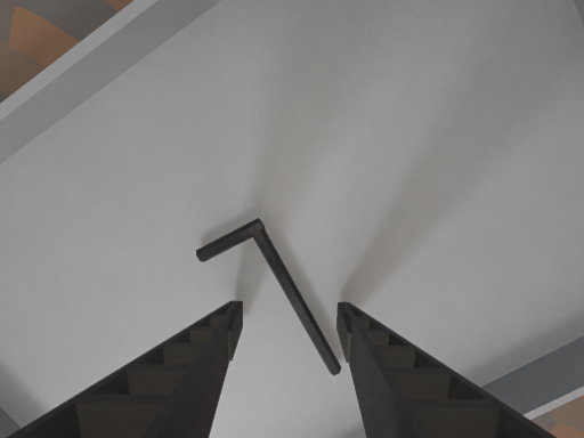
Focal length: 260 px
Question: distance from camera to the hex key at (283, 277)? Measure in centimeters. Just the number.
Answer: 10.3

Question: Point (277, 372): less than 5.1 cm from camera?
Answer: no

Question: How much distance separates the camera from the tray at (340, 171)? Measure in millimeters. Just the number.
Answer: 100

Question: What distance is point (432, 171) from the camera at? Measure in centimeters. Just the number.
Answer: 10.0

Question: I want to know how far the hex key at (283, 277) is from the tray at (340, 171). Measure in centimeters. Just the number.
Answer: 4.7

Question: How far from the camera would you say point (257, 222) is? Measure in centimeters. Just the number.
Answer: 9.9

